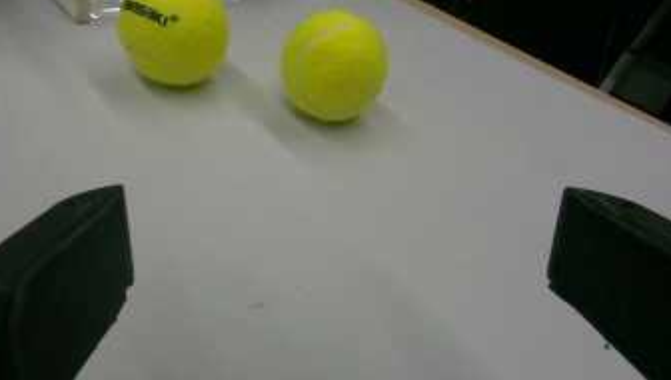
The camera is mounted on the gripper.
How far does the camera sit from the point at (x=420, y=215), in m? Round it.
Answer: 0.24 m
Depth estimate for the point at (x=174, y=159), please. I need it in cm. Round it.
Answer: 23 cm
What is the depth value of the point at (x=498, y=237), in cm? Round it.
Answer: 24 cm
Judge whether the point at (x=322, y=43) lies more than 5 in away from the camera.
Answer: Yes
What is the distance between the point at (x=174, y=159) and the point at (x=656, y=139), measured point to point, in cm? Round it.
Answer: 39 cm
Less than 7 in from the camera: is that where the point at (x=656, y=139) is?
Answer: No
